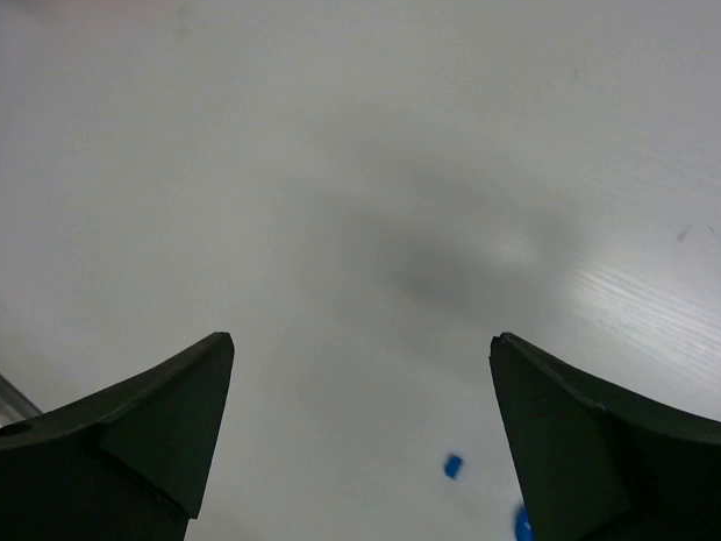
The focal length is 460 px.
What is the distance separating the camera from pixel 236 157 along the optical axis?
43.1 centimetres

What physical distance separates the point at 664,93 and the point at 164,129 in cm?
43.3

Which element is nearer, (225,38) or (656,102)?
(656,102)

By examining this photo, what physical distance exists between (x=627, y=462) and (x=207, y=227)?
427 millimetres

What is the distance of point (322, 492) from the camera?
0.41m

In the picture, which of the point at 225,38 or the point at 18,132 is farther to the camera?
the point at 18,132

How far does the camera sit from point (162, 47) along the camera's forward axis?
0.46 meters

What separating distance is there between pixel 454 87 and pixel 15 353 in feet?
1.94

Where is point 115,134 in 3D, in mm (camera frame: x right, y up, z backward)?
(-259, 144, -487)

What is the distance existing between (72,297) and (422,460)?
42.5 cm

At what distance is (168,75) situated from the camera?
18.03 inches

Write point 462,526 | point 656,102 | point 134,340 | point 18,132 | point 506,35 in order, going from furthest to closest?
point 18,132
point 134,340
point 462,526
point 506,35
point 656,102

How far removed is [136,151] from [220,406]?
0.42 metres

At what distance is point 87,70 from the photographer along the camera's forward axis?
0.50 metres

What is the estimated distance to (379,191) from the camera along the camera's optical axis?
38.1 centimetres

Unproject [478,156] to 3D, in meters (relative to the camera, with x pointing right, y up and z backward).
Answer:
(0.091, 0.087, -0.351)

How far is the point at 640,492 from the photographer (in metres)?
0.07

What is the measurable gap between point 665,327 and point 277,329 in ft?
1.01

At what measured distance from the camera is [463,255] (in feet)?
1.17

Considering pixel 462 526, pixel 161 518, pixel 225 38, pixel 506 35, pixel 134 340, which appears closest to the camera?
pixel 161 518

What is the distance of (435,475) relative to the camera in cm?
37.2

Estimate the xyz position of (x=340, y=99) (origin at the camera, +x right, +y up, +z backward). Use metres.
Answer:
(-0.017, 0.145, -0.391)

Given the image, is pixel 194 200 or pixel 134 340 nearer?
pixel 194 200
